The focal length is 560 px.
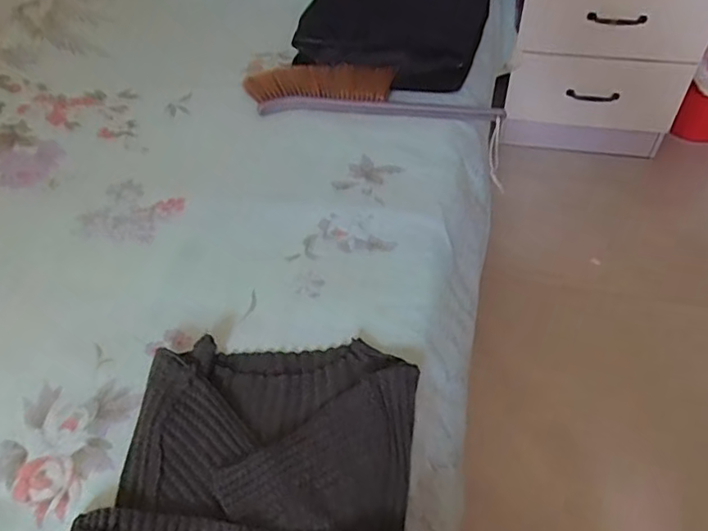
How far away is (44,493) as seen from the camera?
0.446m

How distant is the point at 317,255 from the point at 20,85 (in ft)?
1.966

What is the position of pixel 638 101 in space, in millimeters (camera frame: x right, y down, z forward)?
(658, -379, 1286)

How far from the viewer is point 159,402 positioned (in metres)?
0.474

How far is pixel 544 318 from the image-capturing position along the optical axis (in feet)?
3.634

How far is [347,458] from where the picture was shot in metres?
0.439

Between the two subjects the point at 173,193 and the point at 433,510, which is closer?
the point at 433,510

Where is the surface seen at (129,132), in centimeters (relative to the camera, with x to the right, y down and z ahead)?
(-31.9, -19.0, 79.3)

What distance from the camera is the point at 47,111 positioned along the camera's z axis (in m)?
0.833

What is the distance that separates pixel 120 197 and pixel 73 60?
37.0 cm

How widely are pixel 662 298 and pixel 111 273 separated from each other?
1.042m

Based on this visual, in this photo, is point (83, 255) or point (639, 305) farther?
point (639, 305)

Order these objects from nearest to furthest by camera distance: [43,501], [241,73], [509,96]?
1. [43,501]
2. [241,73]
3. [509,96]

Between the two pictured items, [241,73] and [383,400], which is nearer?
[383,400]

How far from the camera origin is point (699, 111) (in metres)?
1.312

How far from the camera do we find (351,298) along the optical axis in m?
0.563

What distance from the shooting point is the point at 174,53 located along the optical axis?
91.0 centimetres

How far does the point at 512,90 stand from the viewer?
131.4 cm

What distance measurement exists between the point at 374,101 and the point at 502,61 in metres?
0.597

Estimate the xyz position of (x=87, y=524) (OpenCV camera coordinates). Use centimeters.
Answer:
(-19.5, 19.0, 40.8)

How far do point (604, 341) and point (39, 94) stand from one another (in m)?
1.084

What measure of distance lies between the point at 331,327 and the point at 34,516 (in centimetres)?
28.4

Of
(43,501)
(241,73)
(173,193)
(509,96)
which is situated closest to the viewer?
(43,501)
